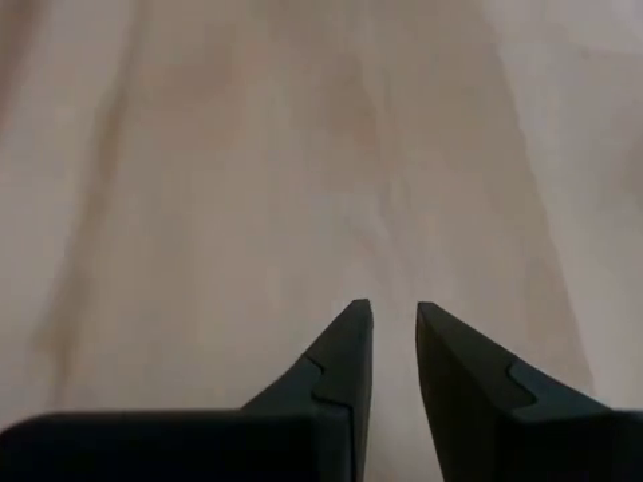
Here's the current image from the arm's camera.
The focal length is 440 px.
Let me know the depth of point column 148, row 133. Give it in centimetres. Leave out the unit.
19
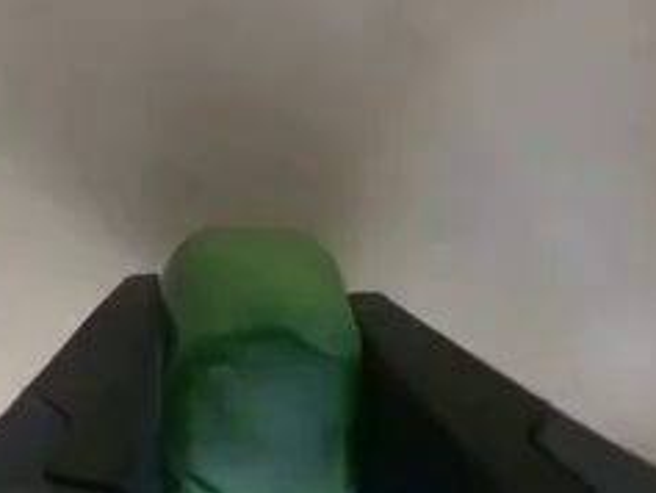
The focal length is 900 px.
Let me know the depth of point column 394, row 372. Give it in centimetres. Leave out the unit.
9
